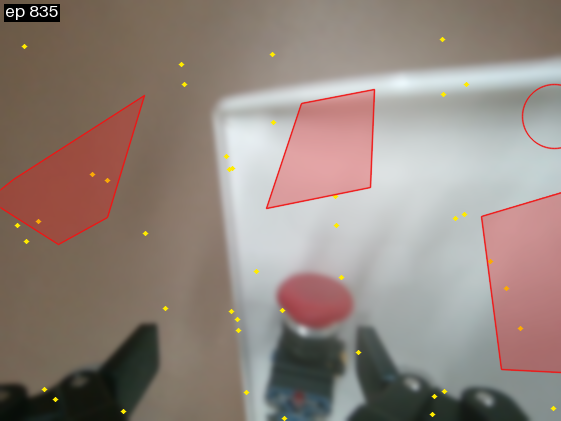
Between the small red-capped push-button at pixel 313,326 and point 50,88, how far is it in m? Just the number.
0.341

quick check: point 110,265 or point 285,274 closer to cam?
point 285,274

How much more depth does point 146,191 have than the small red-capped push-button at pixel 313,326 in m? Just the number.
0.168

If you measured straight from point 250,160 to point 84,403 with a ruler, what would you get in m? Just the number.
0.123

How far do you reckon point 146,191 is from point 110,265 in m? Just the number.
0.101

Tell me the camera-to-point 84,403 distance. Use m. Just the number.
0.096

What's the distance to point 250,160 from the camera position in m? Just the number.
0.178

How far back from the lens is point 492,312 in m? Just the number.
0.184

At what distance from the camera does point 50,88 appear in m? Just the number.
0.330

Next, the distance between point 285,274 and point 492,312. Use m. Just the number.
0.115

